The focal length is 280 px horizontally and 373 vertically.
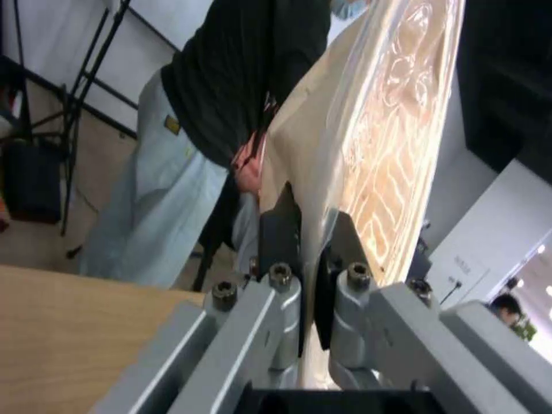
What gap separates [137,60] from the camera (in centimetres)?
225.8

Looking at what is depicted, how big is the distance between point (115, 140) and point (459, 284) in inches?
215.11

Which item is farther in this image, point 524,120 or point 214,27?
point 524,120

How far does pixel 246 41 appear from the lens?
812 mm

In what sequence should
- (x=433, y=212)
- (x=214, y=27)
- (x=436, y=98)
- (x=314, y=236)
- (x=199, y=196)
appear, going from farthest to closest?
(x=433, y=212), (x=199, y=196), (x=214, y=27), (x=436, y=98), (x=314, y=236)

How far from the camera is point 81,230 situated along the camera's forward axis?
67.61 inches

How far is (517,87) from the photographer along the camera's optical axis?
4.241 metres

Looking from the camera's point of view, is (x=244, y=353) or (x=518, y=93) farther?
(x=518, y=93)

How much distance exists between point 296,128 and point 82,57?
8.660 ft

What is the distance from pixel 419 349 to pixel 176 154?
93.4 cm

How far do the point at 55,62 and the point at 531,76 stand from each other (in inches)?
224.41

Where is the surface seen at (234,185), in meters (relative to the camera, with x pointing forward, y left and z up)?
(1.778, 0.255, 0.119)

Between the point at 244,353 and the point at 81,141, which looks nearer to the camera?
the point at 244,353

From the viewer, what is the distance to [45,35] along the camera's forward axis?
1.983 meters

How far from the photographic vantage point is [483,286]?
4.762 m

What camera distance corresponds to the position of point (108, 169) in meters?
2.197

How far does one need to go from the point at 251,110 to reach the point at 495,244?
549.8 centimetres

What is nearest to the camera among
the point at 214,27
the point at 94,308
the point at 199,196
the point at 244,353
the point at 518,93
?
the point at 244,353

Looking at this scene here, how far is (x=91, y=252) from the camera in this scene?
1112 mm

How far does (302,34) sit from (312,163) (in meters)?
0.735

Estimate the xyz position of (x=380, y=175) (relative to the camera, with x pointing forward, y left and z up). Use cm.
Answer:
(18.0, -6.8, 1.7)

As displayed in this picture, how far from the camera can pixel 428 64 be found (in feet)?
0.571

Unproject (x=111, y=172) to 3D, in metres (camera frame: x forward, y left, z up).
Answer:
(2.206, 1.284, 0.225)
